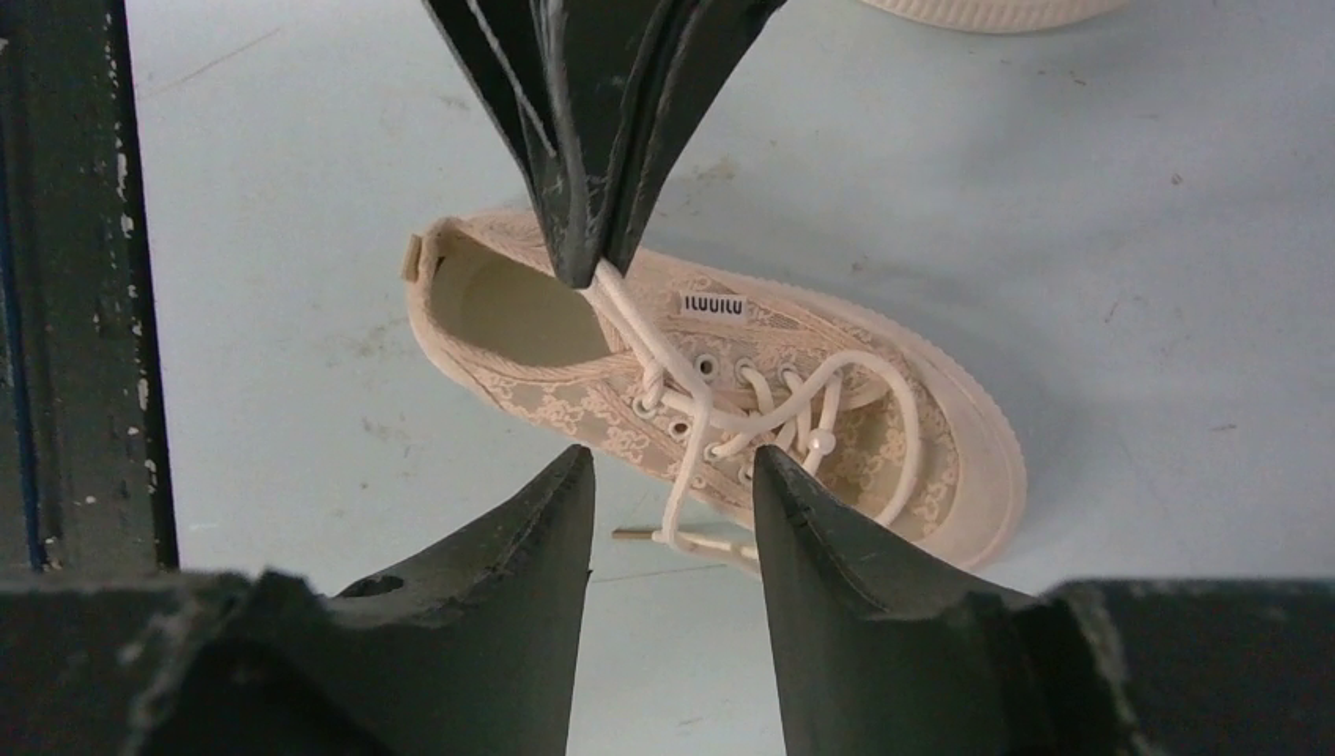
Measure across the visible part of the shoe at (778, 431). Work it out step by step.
Physical size: about 22.0 cm
Endpoints: (412, 329), (1023, 499)
Size in the image = sqrt((1023 - 412)^2 + (499 - 329)^2) = 634 px
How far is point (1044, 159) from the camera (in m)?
0.282
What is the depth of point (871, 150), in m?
0.287
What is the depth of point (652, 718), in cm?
29.9
